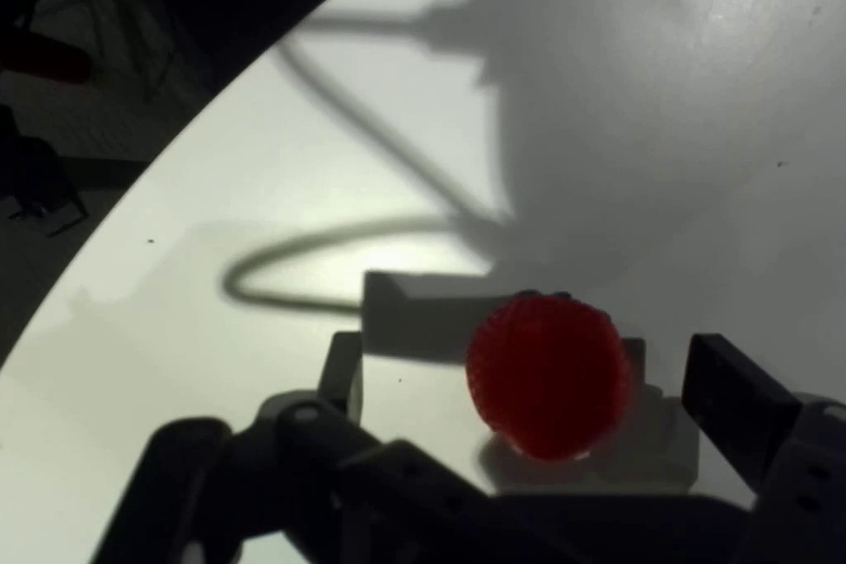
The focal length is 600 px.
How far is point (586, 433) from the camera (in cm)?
15.8
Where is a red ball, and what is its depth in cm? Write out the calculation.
Position in the image: (546, 368)
Opposite edges: (491, 314), (609, 431)
Span in pixels = √((609 - 491)² + (431 - 314)²) = 166 px
Real span ≈ 4.6 cm
Depth = focal length × real span / span in pixels = 600 × 4.6 / 166 = 16.6 cm
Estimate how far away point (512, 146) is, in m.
0.19
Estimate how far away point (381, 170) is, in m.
0.19
